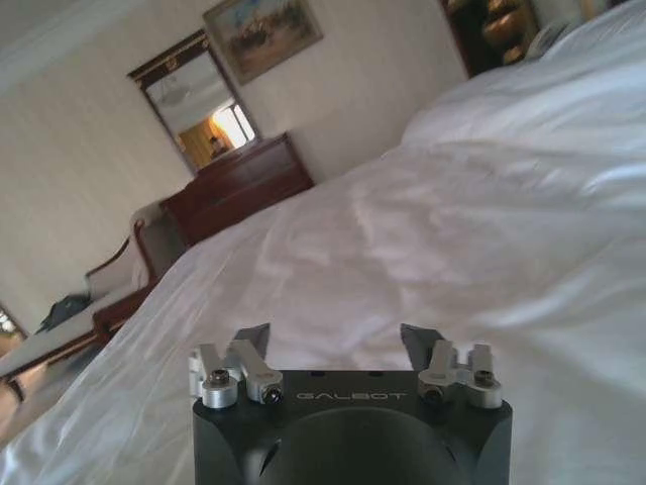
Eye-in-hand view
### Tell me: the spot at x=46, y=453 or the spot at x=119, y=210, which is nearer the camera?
spot at x=46, y=453

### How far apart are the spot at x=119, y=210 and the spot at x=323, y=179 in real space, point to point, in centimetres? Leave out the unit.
187.5

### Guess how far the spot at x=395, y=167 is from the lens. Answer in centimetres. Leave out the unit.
109.4

